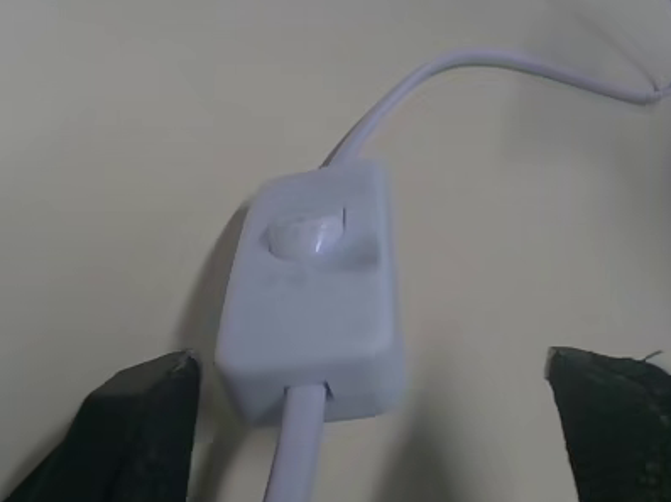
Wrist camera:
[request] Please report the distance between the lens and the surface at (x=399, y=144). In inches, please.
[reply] 6.9 inches
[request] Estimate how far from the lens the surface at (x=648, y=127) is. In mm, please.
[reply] 265 millimeters
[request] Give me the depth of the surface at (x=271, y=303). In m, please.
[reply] 0.101 meters
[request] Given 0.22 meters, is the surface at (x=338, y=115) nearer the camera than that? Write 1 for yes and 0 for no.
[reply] 1
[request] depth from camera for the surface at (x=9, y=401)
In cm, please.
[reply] 9.4 centimeters
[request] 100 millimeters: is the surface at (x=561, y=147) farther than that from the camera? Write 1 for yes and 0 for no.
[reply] 1
